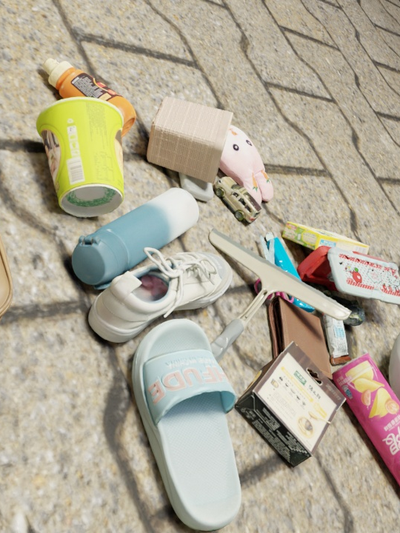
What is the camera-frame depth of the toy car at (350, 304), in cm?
113.9
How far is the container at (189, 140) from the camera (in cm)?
104.5
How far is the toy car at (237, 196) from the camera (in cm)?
112.6
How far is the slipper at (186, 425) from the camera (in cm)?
75.5
